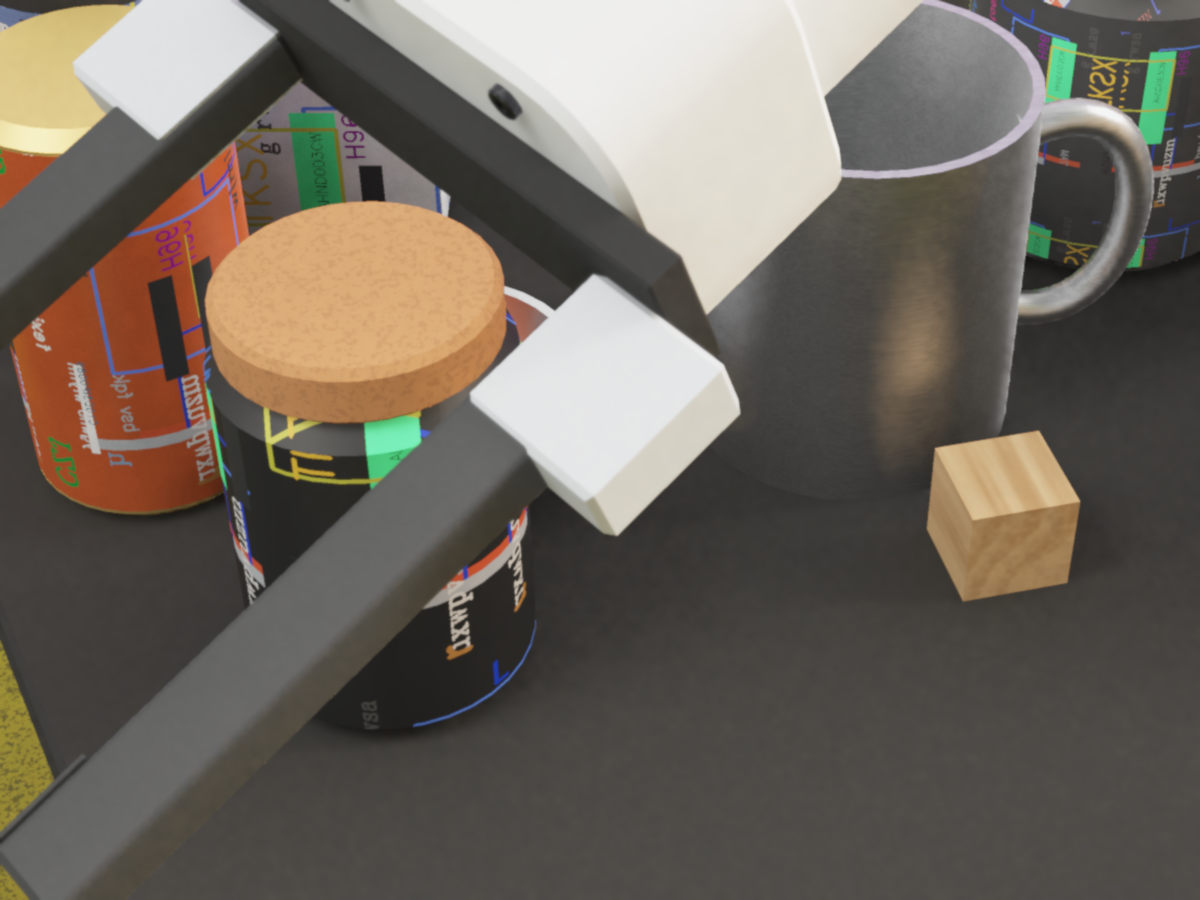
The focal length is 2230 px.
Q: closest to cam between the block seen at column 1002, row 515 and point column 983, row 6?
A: the block seen at column 1002, row 515
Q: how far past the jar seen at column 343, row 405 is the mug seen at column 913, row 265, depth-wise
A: 3.1 inches
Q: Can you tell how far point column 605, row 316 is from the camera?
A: 10.8 inches
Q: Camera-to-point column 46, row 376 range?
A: 22.4 inches
